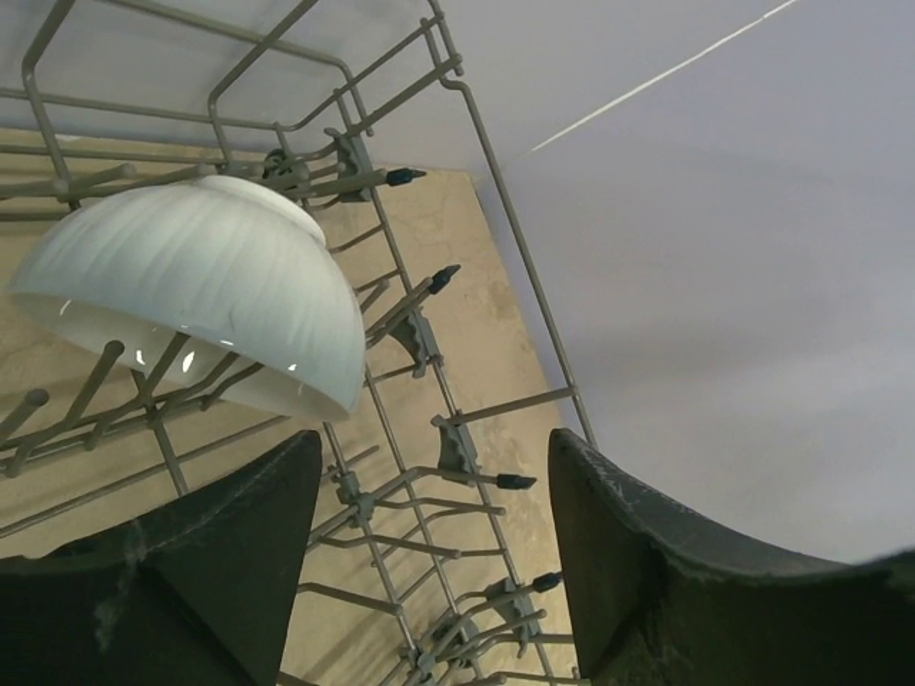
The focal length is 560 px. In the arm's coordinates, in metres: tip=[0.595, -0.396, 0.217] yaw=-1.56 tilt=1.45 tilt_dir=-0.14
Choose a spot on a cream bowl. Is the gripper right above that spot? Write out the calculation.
Cream bowl: at (210, 257)
Where the gripper would land: (124, 540)
Gap right in the image ~ -0.054 m, ignoring height (the point only appears right of the landing spot because of the viewpoint)
Gap up in the image ~ 0.048 m
Image right, in the arm's axes = (cos(yaw), sin(yaw)) = (cos(-1.56), sin(-1.56)) = (0.011, -1.000)
Image up, in the arm's axes = (-sin(yaw), cos(yaw)) = (1.000, 0.011)
Move = gap right * image right + gap up * image up = -0.054 * (0.011, -1.000) + 0.048 * (1.000, 0.011) = (0.047, 0.055) m
New position = tip + move = (0.595, -0.396) + (0.047, 0.055) = (0.642, -0.341) m
Distance to move = sqrt(0.047**2 + 0.055**2) = 0.072 m
Lined up (within 0.02 m)? 0.072 >= 0.02, so no
